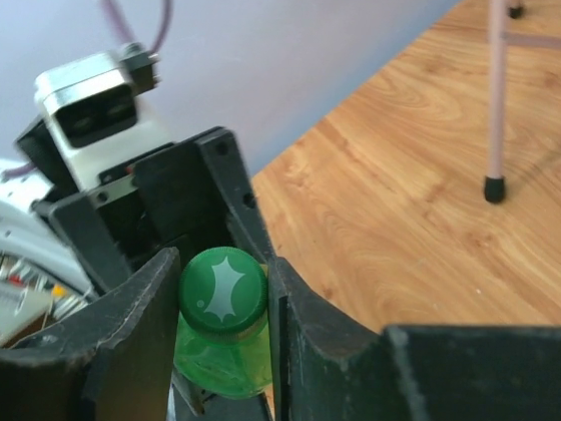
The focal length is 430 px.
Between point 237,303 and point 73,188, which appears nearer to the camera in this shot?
point 237,303

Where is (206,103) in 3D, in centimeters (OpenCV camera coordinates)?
(-12.8, -18.4, 73.3)

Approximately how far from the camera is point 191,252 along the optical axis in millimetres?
256

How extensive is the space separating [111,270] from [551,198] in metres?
0.398

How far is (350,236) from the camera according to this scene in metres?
0.547

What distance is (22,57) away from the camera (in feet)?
2.040

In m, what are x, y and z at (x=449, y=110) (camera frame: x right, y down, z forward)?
(0.220, -0.131, 0.585)

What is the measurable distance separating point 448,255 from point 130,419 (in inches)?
16.28

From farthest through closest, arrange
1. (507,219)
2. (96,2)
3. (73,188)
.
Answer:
1. (96,2)
2. (507,219)
3. (73,188)

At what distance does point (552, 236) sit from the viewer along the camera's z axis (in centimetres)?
39.7

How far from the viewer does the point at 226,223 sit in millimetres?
257

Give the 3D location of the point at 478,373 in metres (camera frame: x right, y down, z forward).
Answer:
(0.014, 0.012, 0.033)

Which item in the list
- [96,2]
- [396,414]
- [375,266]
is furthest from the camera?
[96,2]

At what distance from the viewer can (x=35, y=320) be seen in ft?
2.839

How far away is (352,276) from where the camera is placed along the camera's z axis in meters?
0.504

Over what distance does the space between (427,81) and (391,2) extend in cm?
18.4

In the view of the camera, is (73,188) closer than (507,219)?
Yes

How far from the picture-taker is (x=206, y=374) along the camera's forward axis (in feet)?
0.544

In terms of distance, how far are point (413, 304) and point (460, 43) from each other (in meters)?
0.434

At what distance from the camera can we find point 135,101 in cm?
21.8

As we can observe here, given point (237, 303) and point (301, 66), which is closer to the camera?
point (237, 303)

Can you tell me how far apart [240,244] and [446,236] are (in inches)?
11.57

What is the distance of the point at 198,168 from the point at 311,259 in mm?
338
